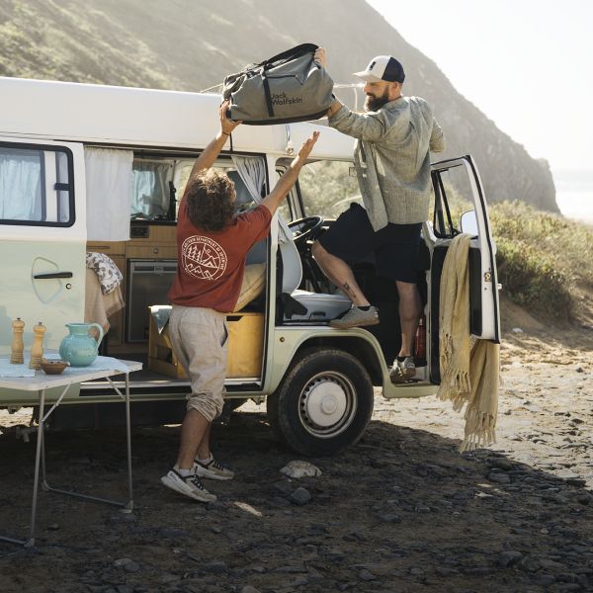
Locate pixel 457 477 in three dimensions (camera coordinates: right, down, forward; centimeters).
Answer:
(109, 123, 720)

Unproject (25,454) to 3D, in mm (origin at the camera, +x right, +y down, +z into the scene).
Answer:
(-1873, 1088, 7352)

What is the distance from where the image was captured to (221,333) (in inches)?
259

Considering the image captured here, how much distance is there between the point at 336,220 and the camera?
7.79 m

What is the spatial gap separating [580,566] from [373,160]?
3.18m

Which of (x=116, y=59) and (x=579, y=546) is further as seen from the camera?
(x=116, y=59)

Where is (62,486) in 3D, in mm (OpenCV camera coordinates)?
(-1438, 1170, 6551)

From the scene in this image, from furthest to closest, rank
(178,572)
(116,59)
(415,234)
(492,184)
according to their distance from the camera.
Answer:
(492,184)
(116,59)
(415,234)
(178,572)

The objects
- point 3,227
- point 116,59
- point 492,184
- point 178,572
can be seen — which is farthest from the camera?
point 492,184

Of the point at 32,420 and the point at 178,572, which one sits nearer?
the point at 178,572

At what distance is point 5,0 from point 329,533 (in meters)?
31.7

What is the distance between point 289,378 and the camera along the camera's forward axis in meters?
7.32

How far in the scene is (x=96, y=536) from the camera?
18.2ft

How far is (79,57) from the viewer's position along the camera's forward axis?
106ft

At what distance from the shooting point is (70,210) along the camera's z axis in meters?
6.47

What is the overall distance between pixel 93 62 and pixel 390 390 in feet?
88.4

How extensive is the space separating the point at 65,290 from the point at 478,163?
1678 inches

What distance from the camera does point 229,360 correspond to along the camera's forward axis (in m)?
7.08

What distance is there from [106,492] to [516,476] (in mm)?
2777

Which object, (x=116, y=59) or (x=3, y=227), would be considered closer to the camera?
(x=3, y=227)

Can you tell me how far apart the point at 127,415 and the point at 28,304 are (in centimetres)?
96

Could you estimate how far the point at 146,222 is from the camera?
27.3 ft

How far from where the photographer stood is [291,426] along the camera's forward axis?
7.37 m
